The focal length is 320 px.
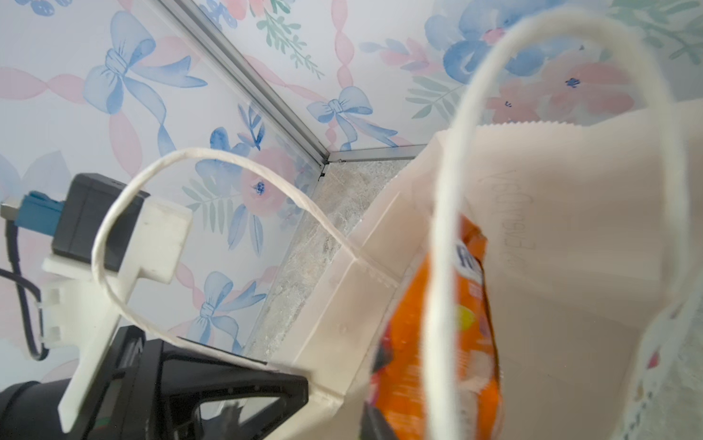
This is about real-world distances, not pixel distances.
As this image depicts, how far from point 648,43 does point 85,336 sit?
0.48m

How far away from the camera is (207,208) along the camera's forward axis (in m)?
0.56

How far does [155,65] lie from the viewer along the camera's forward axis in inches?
18.93

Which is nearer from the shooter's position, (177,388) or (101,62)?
(177,388)

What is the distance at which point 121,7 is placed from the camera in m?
0.44

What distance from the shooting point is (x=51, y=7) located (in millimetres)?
379

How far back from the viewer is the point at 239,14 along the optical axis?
48.6 cm

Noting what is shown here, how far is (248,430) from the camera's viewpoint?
161mm

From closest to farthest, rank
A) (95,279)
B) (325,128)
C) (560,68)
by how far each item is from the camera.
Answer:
(95,279) → (560,68) → (325,128)

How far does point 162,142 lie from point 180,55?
0.457 ft

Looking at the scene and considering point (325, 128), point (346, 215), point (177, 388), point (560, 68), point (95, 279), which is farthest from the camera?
point (325, 128)

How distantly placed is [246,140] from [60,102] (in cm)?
29.3

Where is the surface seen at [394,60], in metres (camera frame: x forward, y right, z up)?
(0.465, 0.053, 0.202)

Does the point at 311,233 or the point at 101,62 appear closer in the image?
the point at 101,62

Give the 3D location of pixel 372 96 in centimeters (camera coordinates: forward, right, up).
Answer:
(53.6, 2.8, 18.3)

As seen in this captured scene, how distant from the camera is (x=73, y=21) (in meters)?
0.40

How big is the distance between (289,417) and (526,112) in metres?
0.45

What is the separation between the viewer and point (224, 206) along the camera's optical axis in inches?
23.10

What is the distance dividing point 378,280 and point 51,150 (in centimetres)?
47.6

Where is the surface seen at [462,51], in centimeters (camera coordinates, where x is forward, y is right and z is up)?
(41.9, 12.6, 18.5)

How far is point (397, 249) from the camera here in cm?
19.5

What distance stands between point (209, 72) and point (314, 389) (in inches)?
21.54

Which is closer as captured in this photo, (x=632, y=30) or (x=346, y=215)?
(x=632, y=30)
